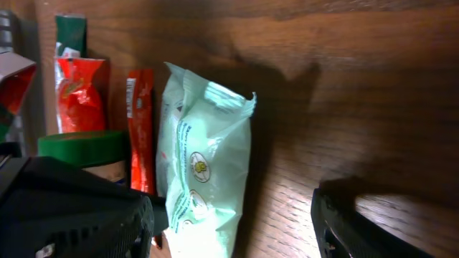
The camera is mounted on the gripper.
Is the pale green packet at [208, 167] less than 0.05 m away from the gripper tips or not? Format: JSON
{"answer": true}
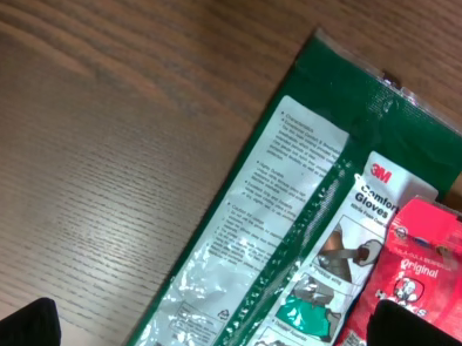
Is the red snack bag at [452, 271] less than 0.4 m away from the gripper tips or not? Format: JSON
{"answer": true}
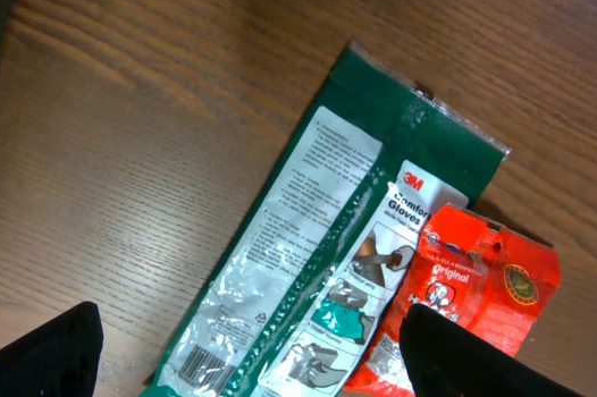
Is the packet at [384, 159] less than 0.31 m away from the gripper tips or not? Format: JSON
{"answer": true}
